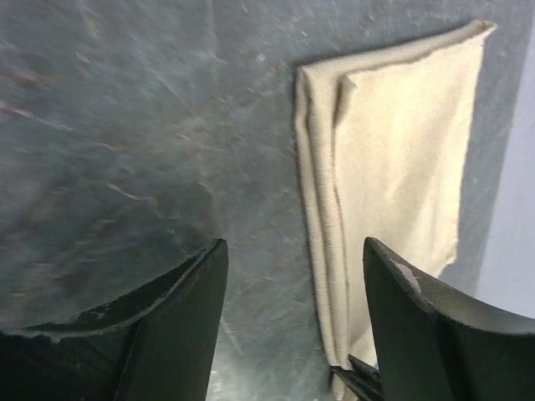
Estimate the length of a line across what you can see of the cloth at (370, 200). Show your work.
Real size ≈ 21.2 cm
Endpoints: (342, 365), (397, 47)
Size in pixels = √((397 - 342)² + (365 - 47)²) = 323 px
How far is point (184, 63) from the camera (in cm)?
12.5
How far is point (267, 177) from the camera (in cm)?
17.0
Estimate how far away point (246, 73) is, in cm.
14.6
